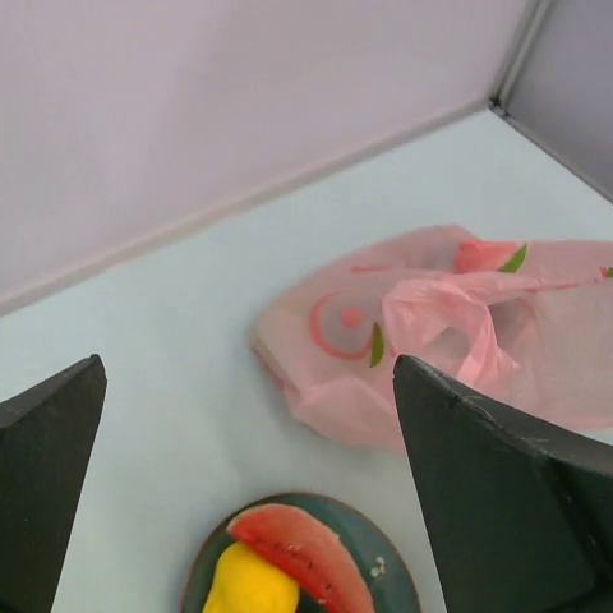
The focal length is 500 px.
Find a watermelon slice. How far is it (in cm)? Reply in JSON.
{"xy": [284, 535], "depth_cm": 43.3}
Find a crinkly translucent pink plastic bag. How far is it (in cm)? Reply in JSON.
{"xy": [543, 325], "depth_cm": 54.3}
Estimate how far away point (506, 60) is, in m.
0.83
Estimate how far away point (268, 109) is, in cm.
65.1
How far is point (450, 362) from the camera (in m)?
0.31
